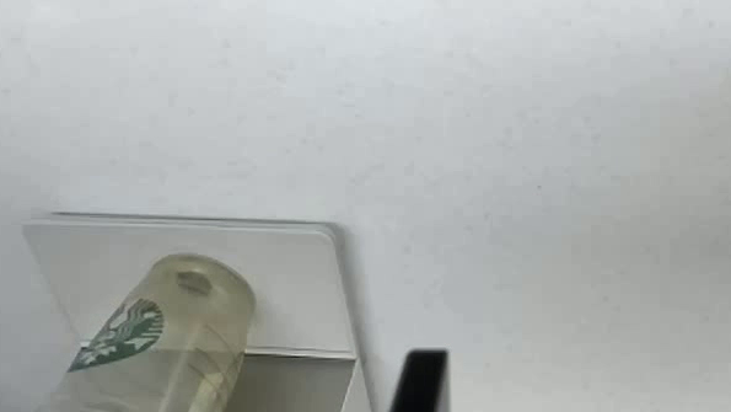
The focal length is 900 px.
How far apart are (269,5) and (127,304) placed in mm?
173

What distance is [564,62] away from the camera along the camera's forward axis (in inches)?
17.03

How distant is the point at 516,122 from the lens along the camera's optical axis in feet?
1.501

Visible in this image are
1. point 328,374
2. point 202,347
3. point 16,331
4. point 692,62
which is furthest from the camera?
point 16,331

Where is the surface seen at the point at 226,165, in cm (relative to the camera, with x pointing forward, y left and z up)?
(51.6, 7.3, 2.1)

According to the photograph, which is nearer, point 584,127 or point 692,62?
point 692,62

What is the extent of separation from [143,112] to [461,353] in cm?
23.0

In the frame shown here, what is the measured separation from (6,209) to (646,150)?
370mm

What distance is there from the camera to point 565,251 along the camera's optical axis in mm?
499

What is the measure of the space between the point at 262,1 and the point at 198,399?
0.195m

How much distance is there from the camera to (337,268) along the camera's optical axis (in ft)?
1.712

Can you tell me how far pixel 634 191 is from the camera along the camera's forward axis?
46.5 cm

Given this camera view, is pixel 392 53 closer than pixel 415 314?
Yes

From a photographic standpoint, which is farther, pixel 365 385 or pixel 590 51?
pixel 365 385

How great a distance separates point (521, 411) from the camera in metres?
0.586

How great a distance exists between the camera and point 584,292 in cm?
51.2

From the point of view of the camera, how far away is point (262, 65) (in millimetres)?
474

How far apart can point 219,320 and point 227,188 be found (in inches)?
2.92

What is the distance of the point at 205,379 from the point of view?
1.555 feet

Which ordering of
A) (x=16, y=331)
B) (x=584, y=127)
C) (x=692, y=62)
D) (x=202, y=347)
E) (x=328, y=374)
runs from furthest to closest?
(x=16, y=331)
(x=328, y=374)
(x=202, y=347)
(x=584, y=127)
(x=692, y=62)

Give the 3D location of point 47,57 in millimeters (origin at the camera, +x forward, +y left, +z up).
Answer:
(501, 157, 73)

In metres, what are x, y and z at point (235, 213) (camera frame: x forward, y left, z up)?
(0.534, 0.072, -0.005)

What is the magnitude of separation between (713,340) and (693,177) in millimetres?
119
